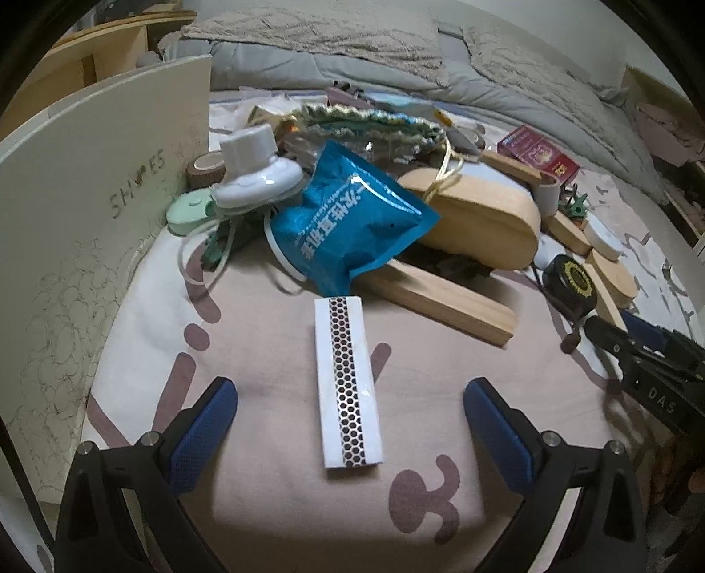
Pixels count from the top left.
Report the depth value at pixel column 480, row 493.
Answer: 7.6 centimeters.
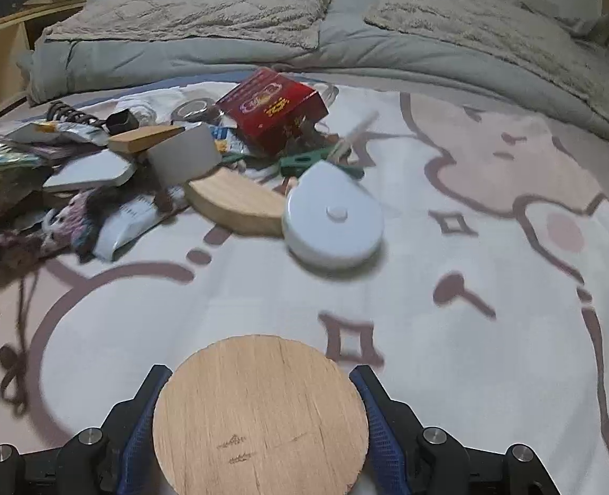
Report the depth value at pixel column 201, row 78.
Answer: 40.0 centimeters.
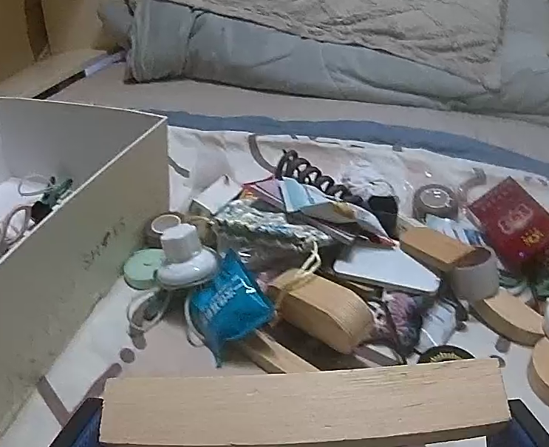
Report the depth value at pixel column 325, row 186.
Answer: 42.2 centimeters.
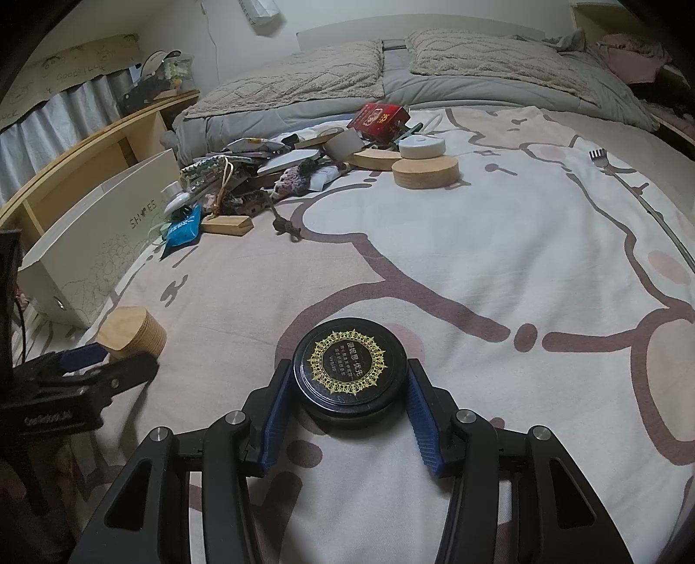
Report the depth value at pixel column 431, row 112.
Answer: 38.9 centimeters.
